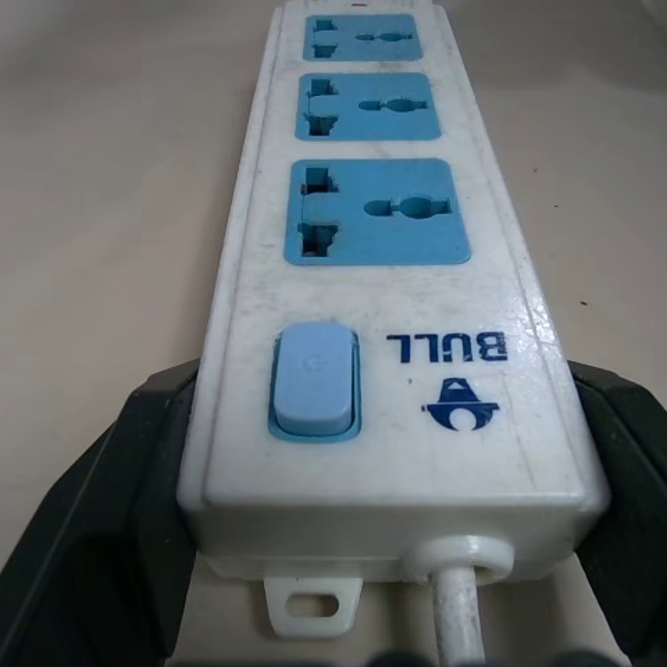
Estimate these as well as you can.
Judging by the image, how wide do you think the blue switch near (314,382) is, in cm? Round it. 1cm
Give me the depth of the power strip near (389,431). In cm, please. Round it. 7cm
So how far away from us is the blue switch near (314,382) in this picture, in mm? 75mm
